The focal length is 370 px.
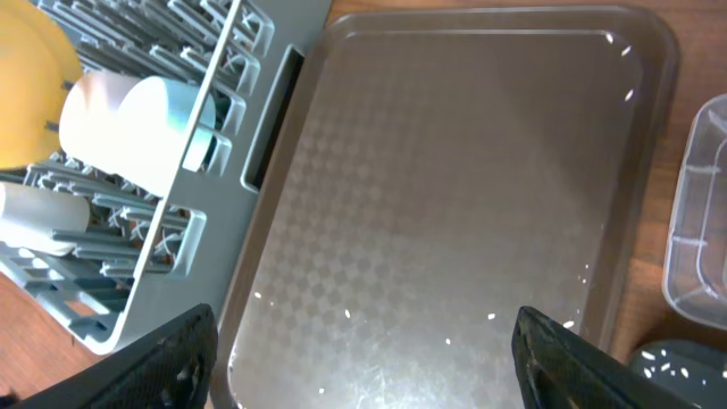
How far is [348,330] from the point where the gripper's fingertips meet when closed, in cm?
22.4

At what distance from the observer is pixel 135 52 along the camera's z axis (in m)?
0.395

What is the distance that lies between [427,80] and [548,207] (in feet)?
0.484

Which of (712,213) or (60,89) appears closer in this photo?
(712,213)

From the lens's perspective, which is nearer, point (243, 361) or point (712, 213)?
point (712, 213)

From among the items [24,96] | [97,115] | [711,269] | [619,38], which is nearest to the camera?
[711,269]

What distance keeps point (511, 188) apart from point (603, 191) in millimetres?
58

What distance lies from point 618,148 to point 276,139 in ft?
0.951

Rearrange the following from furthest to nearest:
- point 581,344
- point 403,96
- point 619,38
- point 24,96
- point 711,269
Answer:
point 24,96 > point 403,96 > point 619,38 > point 711,269 > point 581,344

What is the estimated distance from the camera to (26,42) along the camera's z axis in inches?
16.35

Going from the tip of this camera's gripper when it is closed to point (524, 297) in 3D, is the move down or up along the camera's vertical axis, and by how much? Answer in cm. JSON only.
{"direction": "down", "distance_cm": 3.1}

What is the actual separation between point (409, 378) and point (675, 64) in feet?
0.936

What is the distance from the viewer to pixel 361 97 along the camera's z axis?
0.350 m

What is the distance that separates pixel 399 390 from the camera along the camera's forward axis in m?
0.278

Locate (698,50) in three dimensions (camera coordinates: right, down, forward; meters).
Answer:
(0.222, -0.100, 0.240)

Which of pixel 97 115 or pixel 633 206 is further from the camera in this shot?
pixel 97 115

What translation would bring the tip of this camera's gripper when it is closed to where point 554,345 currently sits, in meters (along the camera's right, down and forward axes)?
(0.040, -0.006, -0.021)

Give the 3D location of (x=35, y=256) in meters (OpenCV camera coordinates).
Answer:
(-0.379, 0.062, 0.426)

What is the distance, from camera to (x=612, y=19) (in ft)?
0.864

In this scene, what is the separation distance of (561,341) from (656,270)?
21.0cm

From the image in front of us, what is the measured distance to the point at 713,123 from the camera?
0.225 metres

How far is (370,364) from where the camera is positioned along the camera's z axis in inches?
11.50

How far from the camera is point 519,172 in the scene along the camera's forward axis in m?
0.273

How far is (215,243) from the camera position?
343mm

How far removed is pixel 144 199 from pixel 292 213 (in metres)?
0.207

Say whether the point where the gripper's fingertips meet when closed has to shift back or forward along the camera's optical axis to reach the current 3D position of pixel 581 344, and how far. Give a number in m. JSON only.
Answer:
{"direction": "back", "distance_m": 0.023}

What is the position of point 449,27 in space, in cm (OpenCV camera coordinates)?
(7.9, -15.5, 32.5)
